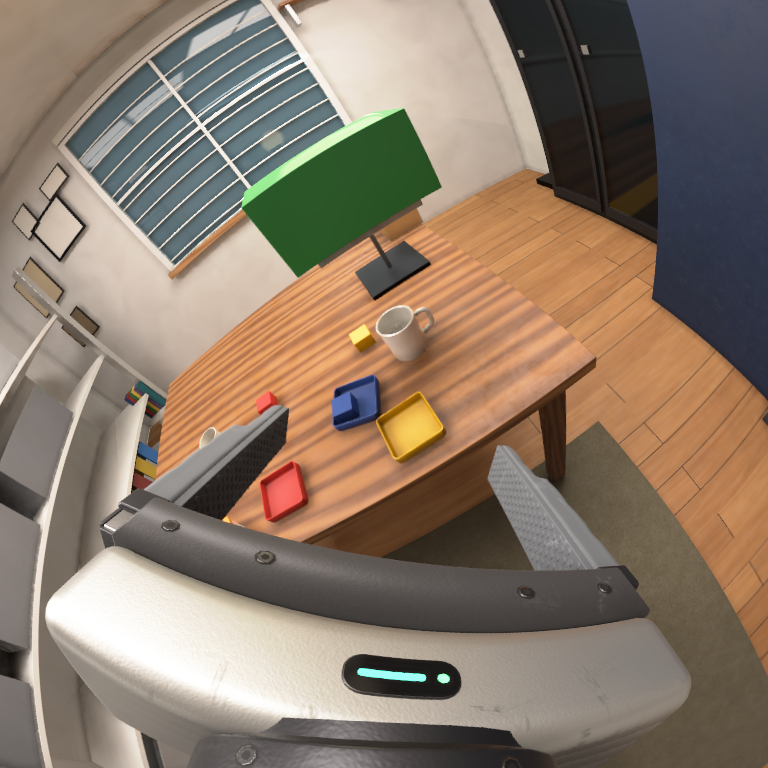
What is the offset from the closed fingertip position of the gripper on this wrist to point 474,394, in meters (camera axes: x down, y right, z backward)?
(-0.017, 0.172, -0.448)

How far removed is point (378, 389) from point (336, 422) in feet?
0.391

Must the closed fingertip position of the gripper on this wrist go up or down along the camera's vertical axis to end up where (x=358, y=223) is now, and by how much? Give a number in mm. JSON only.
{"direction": "up", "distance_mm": 305}

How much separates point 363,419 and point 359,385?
10.9 cm

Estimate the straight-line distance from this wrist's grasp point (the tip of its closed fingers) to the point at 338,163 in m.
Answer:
0.456

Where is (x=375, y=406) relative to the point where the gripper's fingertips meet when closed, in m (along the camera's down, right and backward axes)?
(0.012, -0.023, -0.543)

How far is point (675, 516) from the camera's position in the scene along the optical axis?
82.9 centimetres

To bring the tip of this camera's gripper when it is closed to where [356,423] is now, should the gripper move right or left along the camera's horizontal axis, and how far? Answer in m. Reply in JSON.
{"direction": "left", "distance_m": 0.063}

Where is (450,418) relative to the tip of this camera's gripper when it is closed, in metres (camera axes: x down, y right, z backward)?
(0.029, 0.123, -0.443)

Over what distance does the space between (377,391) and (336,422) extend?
0.379ft

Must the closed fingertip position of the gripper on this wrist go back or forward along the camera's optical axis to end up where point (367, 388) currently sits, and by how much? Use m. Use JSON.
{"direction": "forward", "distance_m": 0.584}

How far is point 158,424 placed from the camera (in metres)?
2.913

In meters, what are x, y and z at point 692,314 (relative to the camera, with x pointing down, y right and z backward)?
(-0.311, 1.378, -1.074)

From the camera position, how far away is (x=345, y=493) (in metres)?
0.658

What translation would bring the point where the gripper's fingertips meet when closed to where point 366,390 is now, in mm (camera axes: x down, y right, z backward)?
(-22, -45, -582)

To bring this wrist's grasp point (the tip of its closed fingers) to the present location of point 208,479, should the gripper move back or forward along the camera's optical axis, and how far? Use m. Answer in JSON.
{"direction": "back", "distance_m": 0.099}

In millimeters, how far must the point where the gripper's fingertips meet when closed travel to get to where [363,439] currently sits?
518

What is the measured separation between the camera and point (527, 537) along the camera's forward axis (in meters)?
0.133

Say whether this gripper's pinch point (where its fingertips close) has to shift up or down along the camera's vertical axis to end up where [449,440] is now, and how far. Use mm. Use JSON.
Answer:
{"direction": "down", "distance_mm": 67}

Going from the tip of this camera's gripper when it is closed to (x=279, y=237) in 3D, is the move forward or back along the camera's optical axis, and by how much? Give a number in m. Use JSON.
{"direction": "forward", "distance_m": 0.295}
